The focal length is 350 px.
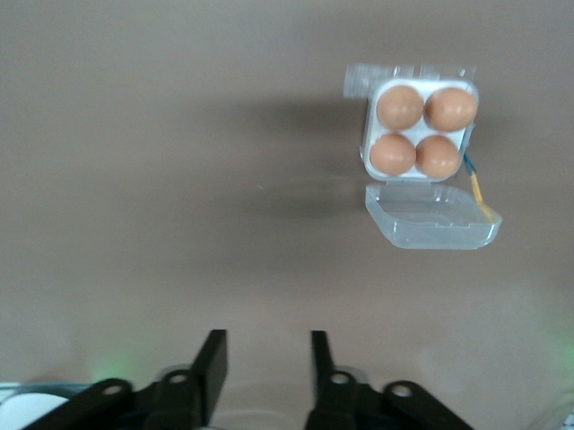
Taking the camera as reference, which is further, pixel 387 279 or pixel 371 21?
pixel 387 279

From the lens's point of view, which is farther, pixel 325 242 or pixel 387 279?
pixel 387 279

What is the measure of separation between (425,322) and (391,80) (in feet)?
1.170

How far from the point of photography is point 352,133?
37.3 cm

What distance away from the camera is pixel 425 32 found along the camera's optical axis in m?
0.329

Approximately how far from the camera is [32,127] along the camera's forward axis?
35.3 centimetres

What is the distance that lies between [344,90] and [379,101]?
4.4 cm

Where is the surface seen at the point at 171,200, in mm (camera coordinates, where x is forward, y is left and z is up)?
(400, 136, 22)

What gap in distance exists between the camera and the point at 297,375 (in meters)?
0.558

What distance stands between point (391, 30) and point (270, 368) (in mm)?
486

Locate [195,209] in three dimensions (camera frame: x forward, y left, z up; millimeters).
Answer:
(406, 111, 11)

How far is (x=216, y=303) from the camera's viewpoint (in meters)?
0.477

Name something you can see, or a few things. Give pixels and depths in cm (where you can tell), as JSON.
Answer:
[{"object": "box", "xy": [421, 130], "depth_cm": 34.1}, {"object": "lid", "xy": [432, 216]}]

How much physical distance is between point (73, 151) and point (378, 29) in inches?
13.20

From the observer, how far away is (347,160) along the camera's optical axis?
387 mm

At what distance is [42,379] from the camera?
0.536 meters

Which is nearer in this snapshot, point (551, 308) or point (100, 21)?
point (100, 21)

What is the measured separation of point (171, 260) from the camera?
0.439 m
